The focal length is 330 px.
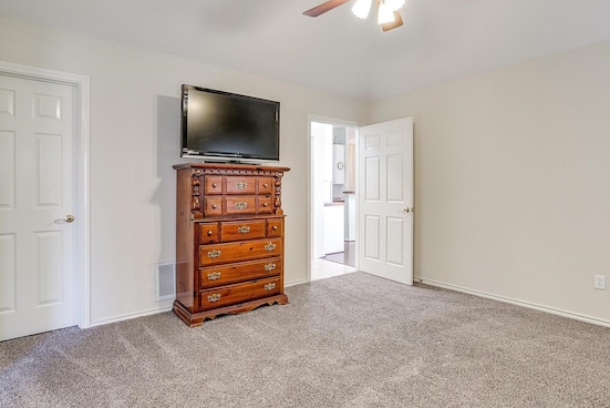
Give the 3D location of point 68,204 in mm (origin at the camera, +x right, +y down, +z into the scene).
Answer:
(-2027, 2, 2824)

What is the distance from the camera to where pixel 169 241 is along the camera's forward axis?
324cm

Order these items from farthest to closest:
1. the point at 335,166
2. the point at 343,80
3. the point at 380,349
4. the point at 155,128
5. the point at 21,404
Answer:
the point at 335,166, the point at 343,80, the point at 155,128, the point at 380,349, the point at 21,404

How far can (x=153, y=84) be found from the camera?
3070 mm

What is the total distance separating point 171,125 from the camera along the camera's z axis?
3.19 m

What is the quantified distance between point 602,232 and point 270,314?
3046mm

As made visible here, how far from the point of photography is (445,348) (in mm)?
2528

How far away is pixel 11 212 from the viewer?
260cm

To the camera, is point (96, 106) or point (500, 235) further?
point (500, 235)

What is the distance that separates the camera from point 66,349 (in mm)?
2462

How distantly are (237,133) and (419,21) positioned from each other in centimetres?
215

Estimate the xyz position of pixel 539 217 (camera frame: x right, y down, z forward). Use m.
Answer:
(2.31, 0.13, 3.30)

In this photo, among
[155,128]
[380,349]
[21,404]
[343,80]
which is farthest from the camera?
[343,80]

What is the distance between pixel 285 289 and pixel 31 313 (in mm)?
2355

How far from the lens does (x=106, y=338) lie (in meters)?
2.64

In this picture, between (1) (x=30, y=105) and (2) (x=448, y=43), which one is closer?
(1) (x=30, y=105)

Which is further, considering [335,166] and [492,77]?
[335,166]

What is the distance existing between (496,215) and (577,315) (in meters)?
1.12

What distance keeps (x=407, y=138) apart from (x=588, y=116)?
170cm

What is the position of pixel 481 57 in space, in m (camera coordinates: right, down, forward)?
(1.86, -1.56, 3.49)

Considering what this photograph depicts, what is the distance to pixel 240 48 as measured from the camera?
132 inches

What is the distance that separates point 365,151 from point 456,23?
6.22ft

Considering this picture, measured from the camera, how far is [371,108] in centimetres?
487
